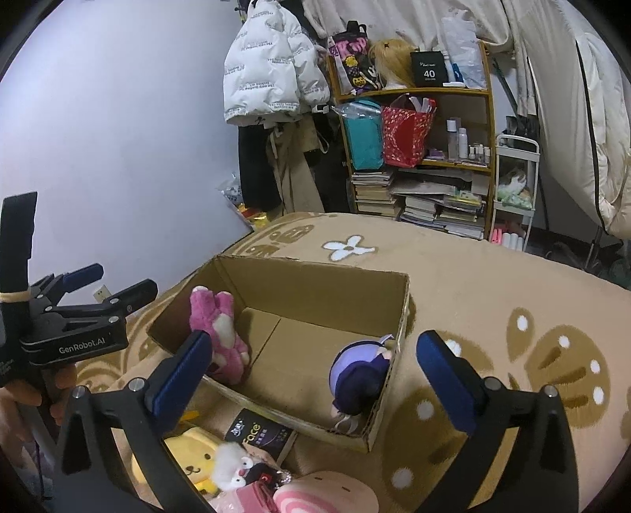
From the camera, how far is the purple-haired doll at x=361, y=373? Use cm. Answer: ~16.3 centimeters.
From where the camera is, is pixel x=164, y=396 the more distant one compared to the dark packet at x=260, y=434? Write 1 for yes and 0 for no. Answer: 0
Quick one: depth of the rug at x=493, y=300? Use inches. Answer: ~11.2 inches.
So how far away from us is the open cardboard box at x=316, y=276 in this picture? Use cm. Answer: ~25.4 centimeters.
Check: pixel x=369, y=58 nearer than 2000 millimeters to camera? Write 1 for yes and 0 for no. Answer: 1
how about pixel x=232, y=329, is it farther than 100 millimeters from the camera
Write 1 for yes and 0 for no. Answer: 1
